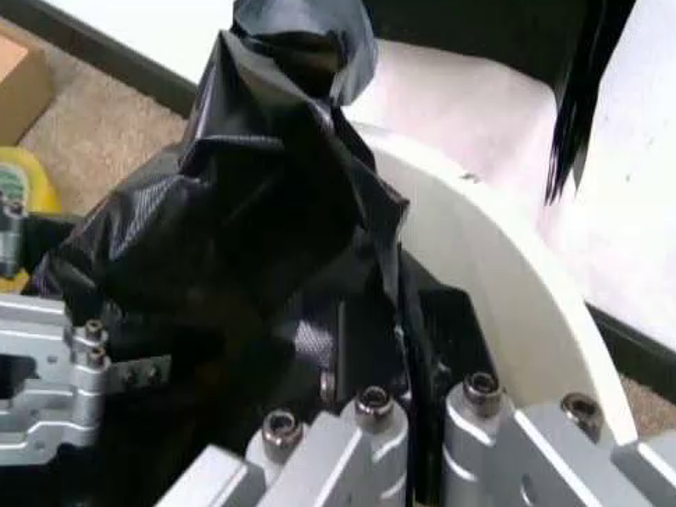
Q: Say the depth of the surface at (669, 49). (in cm) Leave out the unit.
A: 28.9
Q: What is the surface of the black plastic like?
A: It is shiny and wrinkled, with a fine textured pattern visible in places.
Q: Which is the more distant of the surface at (3, 35) and the cream wall seen at (517, 286)?
A: surface at (3, 35)
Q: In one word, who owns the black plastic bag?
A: Unknown
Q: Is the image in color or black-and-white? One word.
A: Color
